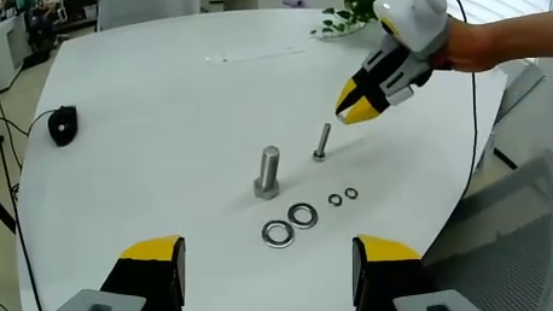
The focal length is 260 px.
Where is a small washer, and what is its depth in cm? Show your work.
Pixel: (281, 224)
Edge pixels: (262, 234), (294, 234)
Size in the image = 294 - 262 = 32 px
Actual size: about 3.5 cm
Distance = focal length * actual size / size in the image = 260 * 3.5 / 32 = 28.4 cm
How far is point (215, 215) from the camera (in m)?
0.280
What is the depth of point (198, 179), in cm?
32.1
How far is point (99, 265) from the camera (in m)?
0.202
